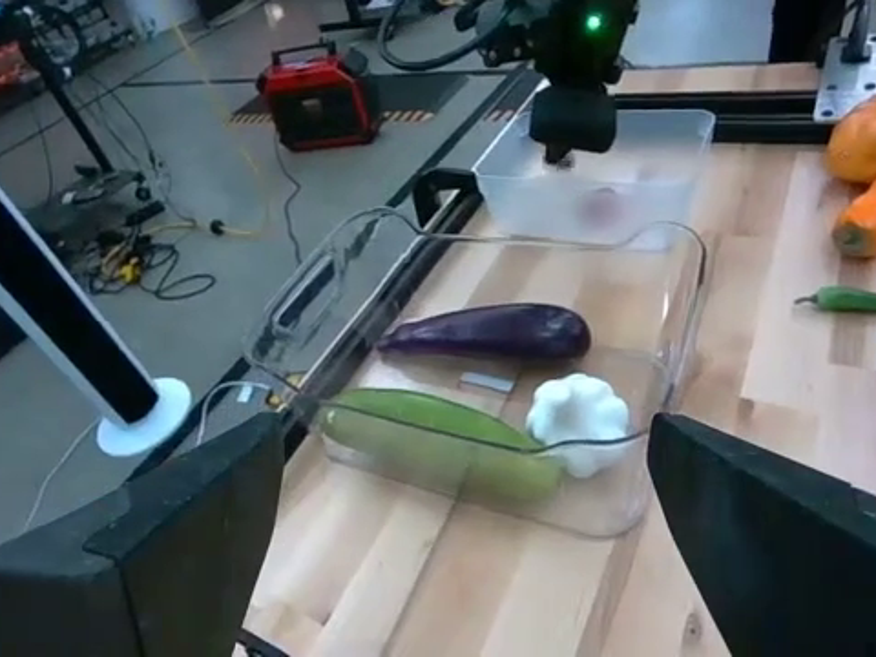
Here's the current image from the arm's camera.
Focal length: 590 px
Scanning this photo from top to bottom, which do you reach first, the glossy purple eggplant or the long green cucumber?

The glossy purple eggplant

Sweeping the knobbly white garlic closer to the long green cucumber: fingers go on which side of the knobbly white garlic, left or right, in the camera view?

Right

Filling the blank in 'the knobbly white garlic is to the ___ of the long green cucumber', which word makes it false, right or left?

Left

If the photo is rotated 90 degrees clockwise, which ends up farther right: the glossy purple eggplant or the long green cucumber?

The glossy purple eggplant

